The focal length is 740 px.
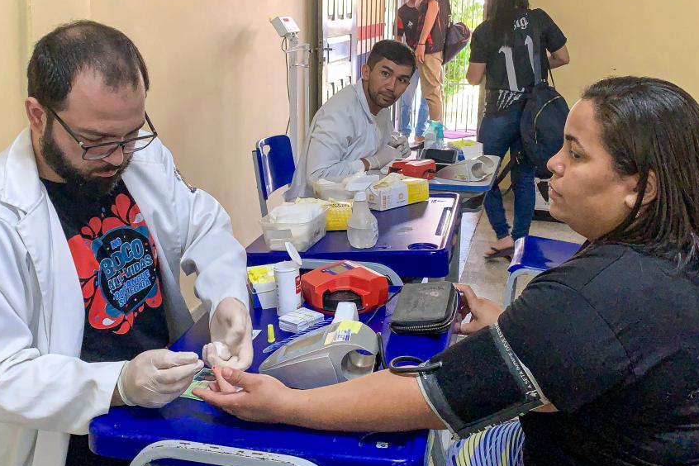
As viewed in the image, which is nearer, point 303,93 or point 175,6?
point 175,6

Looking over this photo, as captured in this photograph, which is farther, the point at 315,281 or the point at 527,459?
the point at 315,281

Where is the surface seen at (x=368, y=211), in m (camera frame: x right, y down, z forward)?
(0.05, -0.06, 2.01)

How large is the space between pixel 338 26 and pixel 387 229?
3.12m

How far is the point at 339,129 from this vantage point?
118 inches

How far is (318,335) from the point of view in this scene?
125 cm

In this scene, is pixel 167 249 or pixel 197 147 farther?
pixel 197 147

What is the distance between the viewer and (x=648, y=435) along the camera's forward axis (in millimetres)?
1049

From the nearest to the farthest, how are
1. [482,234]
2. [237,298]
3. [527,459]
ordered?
[527,459] < [237,298] < [482,234]

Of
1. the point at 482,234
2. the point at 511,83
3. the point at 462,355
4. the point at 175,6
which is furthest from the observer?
the point at 482,234

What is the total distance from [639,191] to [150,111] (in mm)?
2058

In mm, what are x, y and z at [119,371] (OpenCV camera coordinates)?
(-361, 217, 1145)

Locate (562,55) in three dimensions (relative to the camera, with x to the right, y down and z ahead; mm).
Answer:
(1153, -965, 4082)

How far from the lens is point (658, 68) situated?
5.19 m

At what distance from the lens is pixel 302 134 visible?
4721mm

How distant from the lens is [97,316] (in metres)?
1.39

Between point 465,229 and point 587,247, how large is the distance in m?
3.65

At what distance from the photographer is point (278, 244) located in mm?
1966

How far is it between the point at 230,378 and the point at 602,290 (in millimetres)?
552

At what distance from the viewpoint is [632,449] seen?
3.48ft

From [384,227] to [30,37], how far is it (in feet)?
3.69

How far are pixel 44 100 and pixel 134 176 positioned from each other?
336 mm

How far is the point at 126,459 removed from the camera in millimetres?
1190
